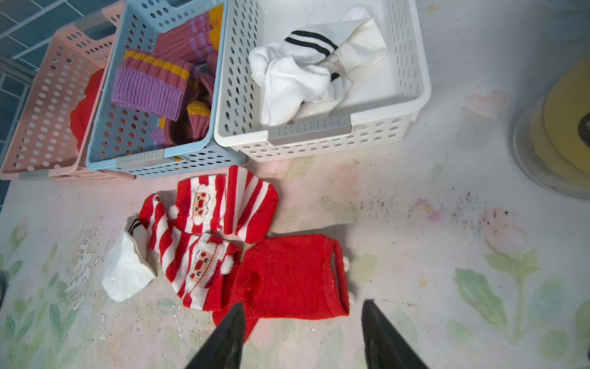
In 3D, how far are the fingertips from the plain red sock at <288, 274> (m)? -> 0.152 meters
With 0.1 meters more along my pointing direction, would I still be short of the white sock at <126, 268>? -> Yes
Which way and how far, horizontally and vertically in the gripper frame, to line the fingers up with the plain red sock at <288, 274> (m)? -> Left: 0.012 meters and down: 0.100 meters
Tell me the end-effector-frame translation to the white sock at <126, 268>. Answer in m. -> Left: 0.250 meters, down: 0.140 meters and forward: 0.158 meters
